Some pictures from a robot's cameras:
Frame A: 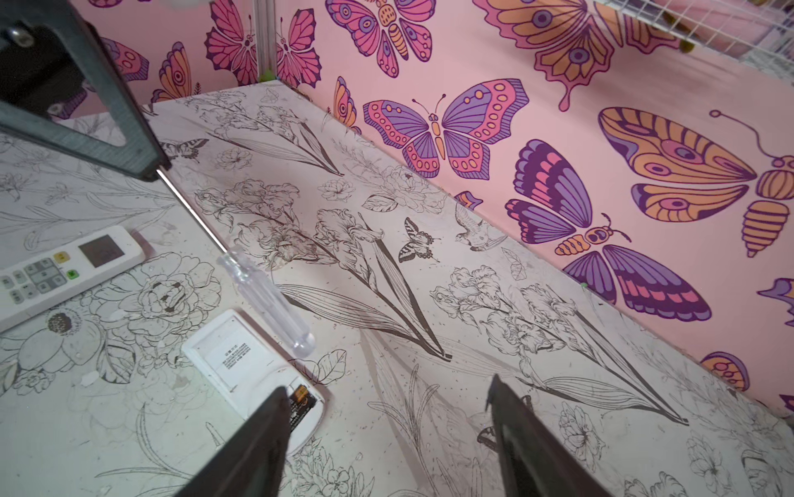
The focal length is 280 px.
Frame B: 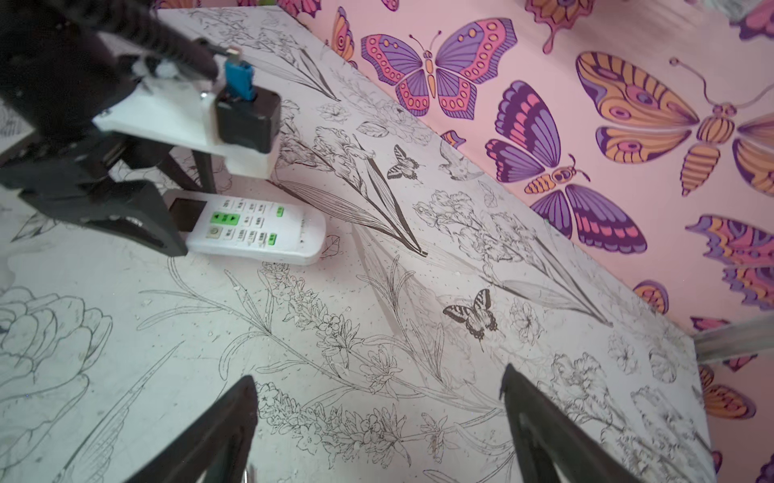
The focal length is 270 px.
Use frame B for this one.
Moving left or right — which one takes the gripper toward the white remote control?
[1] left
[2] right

[1] left

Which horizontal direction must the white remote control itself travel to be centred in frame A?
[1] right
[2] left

[1] right

